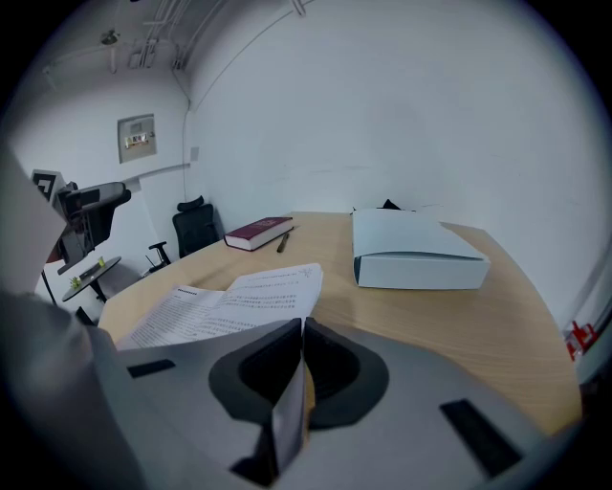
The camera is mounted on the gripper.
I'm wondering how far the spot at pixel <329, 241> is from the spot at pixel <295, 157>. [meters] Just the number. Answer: 0.589
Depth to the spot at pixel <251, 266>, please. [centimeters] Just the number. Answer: 34.1
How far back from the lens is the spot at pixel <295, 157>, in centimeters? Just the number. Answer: 72.6
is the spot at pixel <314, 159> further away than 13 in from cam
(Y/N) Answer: Y.
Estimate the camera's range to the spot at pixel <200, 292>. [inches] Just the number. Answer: 9.5
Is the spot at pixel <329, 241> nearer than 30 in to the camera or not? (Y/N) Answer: Y.
